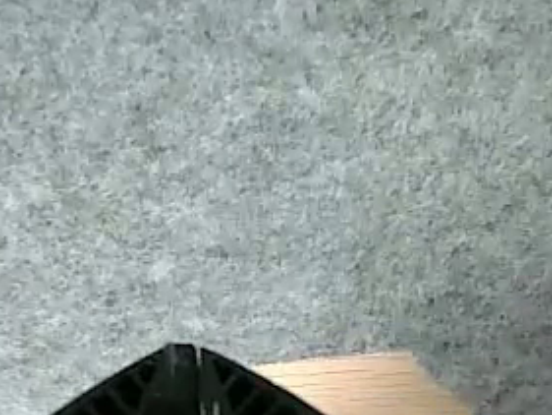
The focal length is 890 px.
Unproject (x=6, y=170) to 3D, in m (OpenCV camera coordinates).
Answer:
(-0.078, -0.011, 0.255)

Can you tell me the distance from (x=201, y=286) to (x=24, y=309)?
0.189ft

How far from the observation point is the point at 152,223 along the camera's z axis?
0.267 m

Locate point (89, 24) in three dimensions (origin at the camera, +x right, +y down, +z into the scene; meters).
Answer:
(-0.049, -0.048, 0.234)

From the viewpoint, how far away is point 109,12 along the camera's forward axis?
232 millimetres

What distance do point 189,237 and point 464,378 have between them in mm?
104

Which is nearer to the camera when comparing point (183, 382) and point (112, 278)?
point (183, 382)

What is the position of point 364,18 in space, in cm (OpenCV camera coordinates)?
(2.3, -4.9, 23.5)

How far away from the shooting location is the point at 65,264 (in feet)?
0.896

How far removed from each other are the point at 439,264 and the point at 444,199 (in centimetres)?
2.3

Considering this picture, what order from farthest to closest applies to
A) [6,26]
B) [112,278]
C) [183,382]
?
1. [112,278]
2. [6,26]
3. [183,382]

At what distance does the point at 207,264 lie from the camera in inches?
10.84

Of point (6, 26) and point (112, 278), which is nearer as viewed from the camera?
point (6, 26)

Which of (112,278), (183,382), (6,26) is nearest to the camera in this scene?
(183,382)

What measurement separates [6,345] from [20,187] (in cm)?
6.1

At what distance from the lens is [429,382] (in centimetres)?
29.8

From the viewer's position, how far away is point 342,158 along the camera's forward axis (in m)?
0.257

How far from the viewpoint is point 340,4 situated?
0.233m

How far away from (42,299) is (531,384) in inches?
6.34

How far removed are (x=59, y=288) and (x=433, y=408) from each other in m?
0.131

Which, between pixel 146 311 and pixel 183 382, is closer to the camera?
pixel 183 382

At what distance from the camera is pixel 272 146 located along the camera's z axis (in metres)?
0.254

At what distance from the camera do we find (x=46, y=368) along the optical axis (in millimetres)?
295
